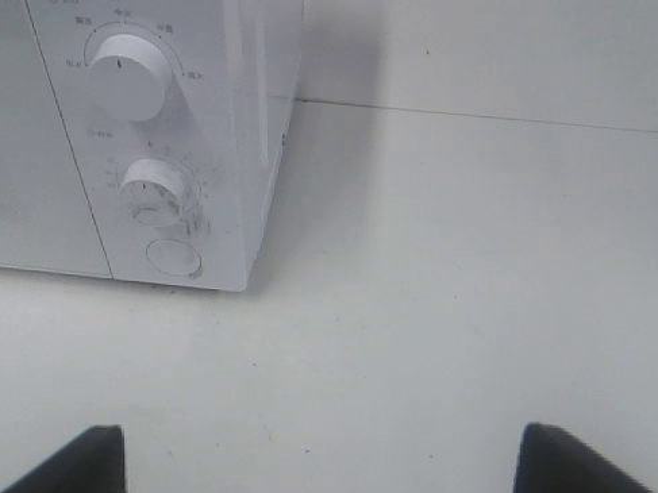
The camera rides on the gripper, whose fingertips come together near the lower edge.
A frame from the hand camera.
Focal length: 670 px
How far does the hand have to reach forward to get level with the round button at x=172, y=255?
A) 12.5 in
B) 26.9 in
A
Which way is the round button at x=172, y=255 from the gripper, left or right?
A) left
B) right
A
